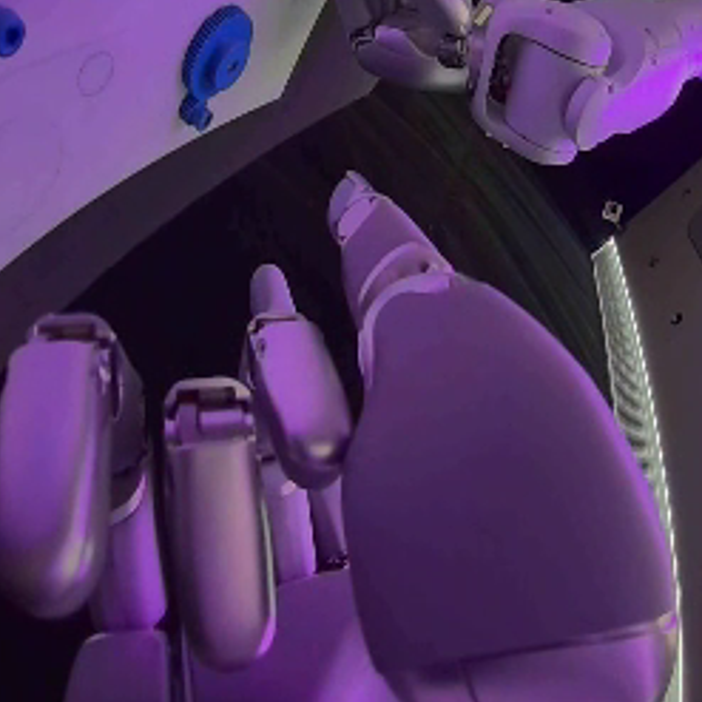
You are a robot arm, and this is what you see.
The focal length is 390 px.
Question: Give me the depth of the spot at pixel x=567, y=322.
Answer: 1.84 m

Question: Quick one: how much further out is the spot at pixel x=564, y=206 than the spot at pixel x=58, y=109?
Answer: 2.41 m

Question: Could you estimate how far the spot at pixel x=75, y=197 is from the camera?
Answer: 0.21 m

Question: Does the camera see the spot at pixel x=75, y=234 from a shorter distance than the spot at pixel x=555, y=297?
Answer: yes

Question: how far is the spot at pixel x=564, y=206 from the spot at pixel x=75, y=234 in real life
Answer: 3.08 m

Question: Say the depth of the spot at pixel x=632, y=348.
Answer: 2.02 m

